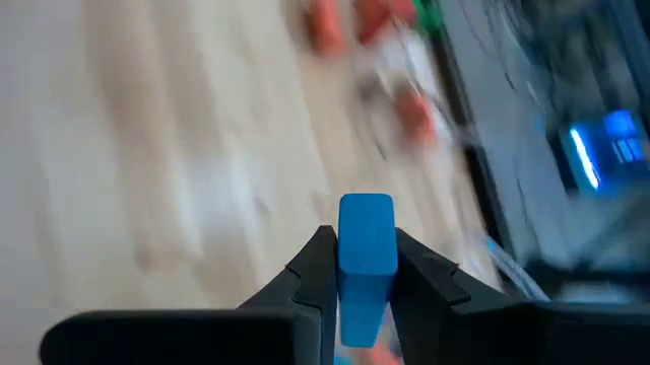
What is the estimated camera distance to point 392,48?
1.393 ft

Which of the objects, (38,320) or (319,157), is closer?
(38,320)

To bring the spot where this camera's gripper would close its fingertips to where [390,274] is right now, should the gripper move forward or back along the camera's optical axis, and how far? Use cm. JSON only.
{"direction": "back", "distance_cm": 2.8}

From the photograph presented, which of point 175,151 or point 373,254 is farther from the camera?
point 175,151

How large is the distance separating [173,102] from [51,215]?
0.383 feet

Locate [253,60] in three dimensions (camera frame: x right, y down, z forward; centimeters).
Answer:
(-7.4, -12.0, 31.6)

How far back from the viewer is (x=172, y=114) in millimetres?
267

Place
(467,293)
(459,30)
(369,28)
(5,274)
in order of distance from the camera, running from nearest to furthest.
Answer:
(467,293) → (5,274) → (369,28) → (459,30)

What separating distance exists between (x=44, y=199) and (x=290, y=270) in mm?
228

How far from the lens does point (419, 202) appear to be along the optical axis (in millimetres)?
402

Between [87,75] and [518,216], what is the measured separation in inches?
23.24

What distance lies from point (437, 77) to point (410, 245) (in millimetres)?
424

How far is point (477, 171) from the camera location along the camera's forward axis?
0.472m

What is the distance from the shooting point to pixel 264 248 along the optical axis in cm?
28.8

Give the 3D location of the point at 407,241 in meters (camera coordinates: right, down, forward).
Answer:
(0.022, 0.016, 0.092)

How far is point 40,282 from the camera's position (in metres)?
0.206

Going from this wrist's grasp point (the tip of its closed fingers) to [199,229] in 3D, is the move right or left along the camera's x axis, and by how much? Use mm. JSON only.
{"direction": "left", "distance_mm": 114}

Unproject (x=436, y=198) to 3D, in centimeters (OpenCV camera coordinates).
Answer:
(13.4, 1.7, 41.9)

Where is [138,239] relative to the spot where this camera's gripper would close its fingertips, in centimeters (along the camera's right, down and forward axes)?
(-15.0, 2.1, 13.0)

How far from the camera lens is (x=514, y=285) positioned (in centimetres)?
44.0

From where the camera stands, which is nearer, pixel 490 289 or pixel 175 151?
pixel 490 289

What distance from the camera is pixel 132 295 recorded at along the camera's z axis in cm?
23.1

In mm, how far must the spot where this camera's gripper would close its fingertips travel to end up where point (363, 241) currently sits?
24

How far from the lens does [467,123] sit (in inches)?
17.81

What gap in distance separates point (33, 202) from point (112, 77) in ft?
0.340

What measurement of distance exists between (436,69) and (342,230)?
0.435 metres

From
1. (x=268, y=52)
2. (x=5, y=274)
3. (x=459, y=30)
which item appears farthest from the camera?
(x=459, y=30)
